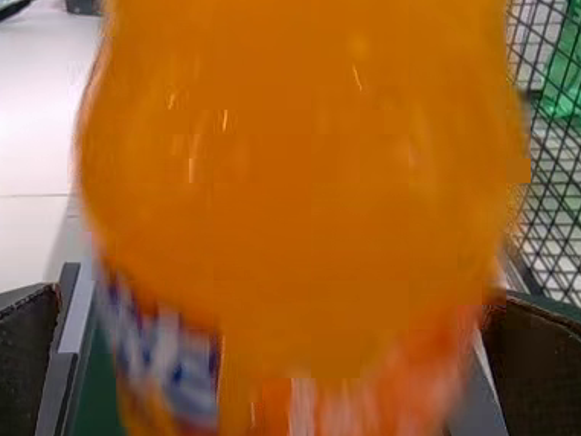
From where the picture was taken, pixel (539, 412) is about 3.3 in away.
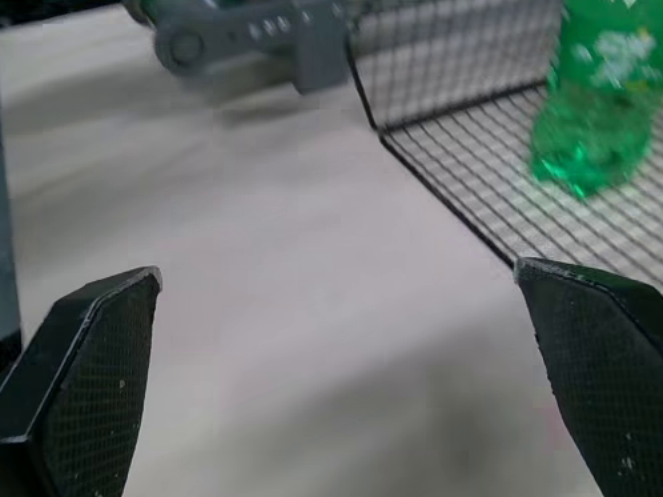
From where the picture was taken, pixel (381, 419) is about 8.0 in away.
